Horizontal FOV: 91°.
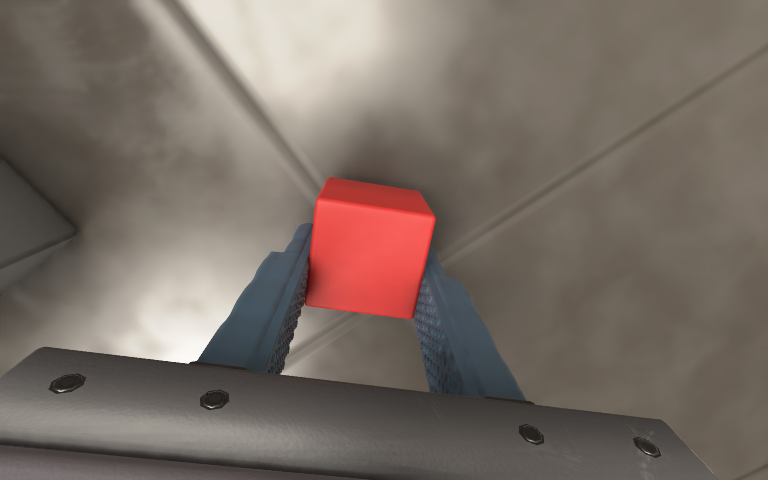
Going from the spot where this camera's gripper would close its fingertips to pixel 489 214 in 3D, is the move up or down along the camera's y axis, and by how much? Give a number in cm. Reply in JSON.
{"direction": "up", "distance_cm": 2.2}

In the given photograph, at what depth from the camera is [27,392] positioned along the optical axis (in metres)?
0.06

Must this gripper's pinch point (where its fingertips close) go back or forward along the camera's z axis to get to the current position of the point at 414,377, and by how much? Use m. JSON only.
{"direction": "forward", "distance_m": 0.045}

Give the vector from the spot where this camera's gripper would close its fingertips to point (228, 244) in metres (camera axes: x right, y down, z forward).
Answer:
(-0.078, -0.005, 0.009)

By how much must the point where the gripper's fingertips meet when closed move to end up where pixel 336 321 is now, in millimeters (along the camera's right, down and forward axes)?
(-19, 44, 28)

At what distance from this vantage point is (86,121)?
191mm

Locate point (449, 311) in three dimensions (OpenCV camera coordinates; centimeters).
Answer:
(2.3, 2.5, 13.5)

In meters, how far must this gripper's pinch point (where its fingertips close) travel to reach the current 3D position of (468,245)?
0.06

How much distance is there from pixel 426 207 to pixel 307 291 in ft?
0.21

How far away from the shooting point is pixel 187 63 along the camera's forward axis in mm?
185

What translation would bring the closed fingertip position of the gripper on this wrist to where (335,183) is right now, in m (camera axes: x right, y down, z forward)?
(-0.012, -0.034, -0.025)

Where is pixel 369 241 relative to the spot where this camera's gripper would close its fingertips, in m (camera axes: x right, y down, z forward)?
(0.005, -0.007, -0.050)

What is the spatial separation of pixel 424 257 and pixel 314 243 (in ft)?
0.15

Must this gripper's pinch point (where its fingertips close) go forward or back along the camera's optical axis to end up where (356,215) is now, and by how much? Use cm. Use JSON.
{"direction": "back", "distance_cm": 5.4}

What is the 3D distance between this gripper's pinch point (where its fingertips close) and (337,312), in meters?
0.05

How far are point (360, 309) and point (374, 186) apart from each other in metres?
0.06

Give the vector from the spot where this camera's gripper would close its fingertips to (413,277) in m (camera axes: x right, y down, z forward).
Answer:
(0.024, 0.009, -0.043)

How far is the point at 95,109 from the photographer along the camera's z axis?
190 millimetres

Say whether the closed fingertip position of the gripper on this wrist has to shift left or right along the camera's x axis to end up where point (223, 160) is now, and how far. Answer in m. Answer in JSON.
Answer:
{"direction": "left", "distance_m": 0.074}

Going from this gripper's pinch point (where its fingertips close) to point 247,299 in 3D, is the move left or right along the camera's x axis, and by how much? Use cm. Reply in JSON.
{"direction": "left", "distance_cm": 3.2}
